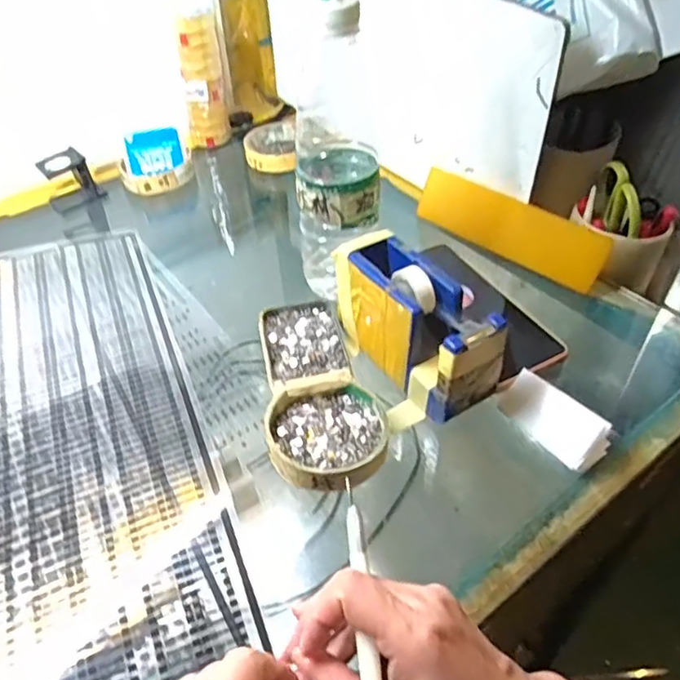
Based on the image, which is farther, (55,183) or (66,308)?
(55,183)

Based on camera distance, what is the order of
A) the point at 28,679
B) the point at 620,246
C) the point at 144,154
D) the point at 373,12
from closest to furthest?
the point at 28,679
the point at 620,246
the point at 373,12
the point at 144,154

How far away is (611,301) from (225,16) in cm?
58.3

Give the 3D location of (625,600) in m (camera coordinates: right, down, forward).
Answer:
(0.503, 0.460, 1.062)

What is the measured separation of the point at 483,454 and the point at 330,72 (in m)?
0.51

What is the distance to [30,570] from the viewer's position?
0.34 meters

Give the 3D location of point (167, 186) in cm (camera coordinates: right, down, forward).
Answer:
(-19.4, -17.2, 66.7)

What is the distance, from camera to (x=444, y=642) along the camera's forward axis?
0.27m

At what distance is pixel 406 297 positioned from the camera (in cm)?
40.2

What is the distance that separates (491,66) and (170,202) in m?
0.38

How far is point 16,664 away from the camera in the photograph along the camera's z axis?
0.30 metres

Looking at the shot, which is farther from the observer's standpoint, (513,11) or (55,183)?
(55,183)

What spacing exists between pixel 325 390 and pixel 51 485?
0.19m

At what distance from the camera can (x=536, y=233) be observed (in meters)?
0.55

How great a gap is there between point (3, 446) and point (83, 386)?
0.07 meters

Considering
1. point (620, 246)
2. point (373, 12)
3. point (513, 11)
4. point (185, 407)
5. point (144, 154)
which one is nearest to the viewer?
point (185, 407)

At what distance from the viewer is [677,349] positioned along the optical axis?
49.1 centimetres

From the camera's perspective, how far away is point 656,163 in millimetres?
553

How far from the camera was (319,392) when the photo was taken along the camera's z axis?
0.42 metres

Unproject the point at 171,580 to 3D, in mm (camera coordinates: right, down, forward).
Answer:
(-96, 136, 332)

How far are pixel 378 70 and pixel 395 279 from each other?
0.31 m

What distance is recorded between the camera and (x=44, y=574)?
336 mm

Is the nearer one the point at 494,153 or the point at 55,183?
the point at 494,153
